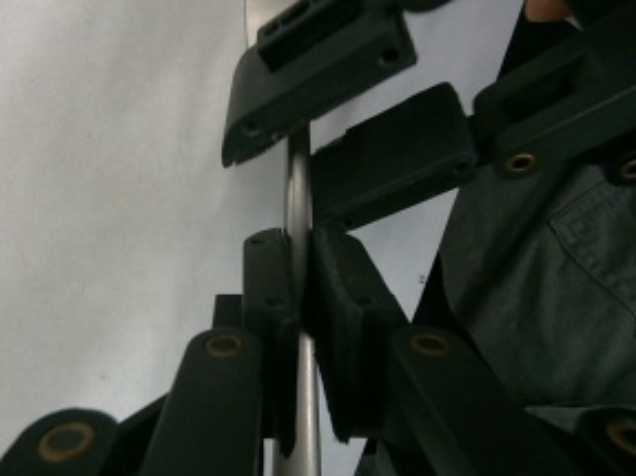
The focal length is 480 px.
What's the as-the-crow-flies distance from the silver fork at column 298, row 191 to the point at column 634, row 373?
A. 19 cm
B. 37 cm
Answer: A. 19 cm
Depth of the silver fork at column 298, row 191 from the viewer?
A. 6 cm
B. 11 cm
Answer: B. 11 cm
What's the extra depth of the point at column 634, row 373 beyond the point at column 158, row 257?
A. 2 cm
B. 4 cm
C. 8 cm
Answer: C. 8 cm
Compare the point at column 457, row 180 with the point at column 473, row 306: which one is closer to the camera?
A. the point at column 457, row 180
B. the point at column 473, row 306
Answer: A. the point at column 457, row 180
Would you say the point at column 173, row 76 or the point at column 501, row 195 is farther from the camera?
A. the point at column 173, row 76
B. the point at column 501, row 195
Answer: B. the point at column 501, row 195
From this vantage point, how far off is the point at column 196, row 125?
A. 28 cm
B. 7 cm
C. 56 cm
D. 14 cm
Answer: D. 14 cm
